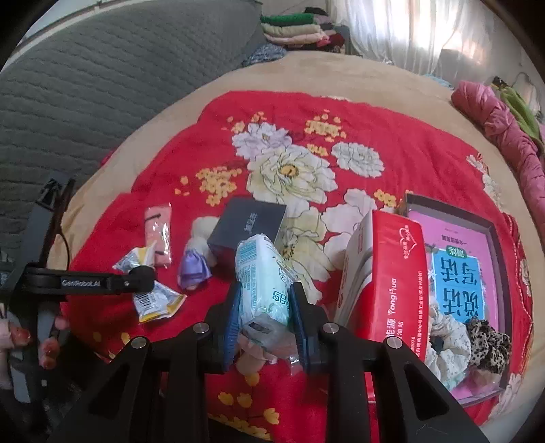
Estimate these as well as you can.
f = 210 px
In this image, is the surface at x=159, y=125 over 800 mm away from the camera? no
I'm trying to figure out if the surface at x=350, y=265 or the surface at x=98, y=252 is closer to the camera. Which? surface at x=350, y=265
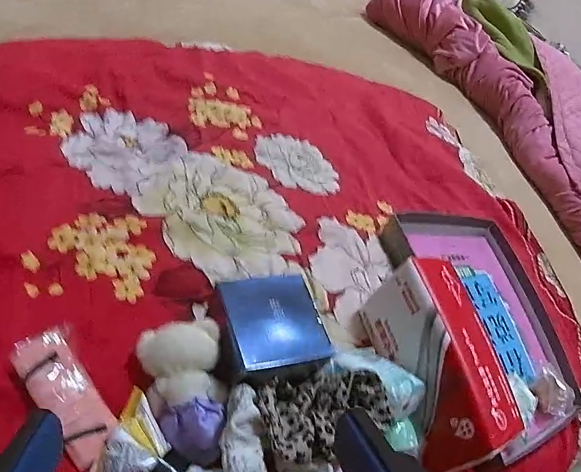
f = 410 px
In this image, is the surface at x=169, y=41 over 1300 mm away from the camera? no
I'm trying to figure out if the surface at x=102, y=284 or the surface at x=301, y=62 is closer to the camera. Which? surface at x=102, y=284
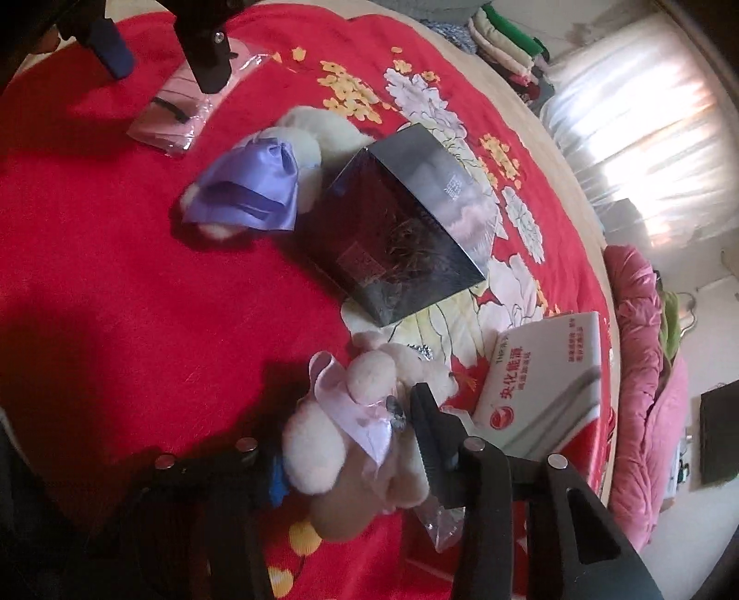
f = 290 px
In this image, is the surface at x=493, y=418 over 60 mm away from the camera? yes
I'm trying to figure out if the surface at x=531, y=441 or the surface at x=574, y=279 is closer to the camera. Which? surface at x=531, y=441
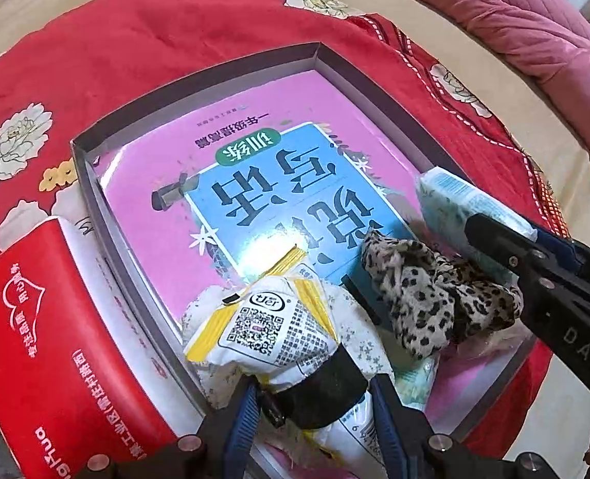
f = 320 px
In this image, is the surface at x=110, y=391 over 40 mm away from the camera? yes
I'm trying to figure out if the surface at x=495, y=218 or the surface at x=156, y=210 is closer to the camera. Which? surface at x=495, y=218
